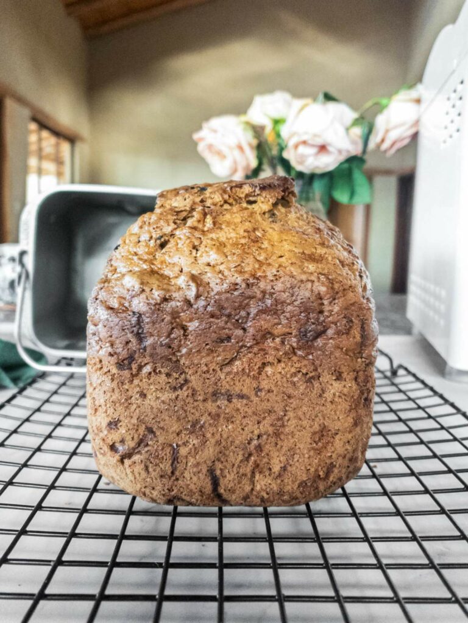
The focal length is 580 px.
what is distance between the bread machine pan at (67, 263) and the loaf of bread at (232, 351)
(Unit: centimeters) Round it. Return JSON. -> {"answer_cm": 24}
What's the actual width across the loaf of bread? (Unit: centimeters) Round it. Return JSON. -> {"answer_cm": 12}
